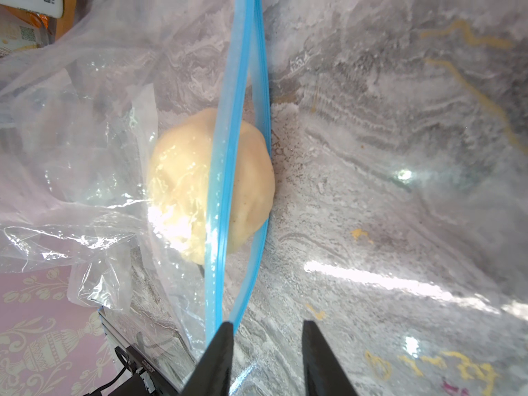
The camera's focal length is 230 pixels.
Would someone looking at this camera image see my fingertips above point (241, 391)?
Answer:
yes
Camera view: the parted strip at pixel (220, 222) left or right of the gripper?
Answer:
left
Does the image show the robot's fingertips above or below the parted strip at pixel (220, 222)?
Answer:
below
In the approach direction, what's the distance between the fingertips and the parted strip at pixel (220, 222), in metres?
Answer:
approx. 0.032 metres
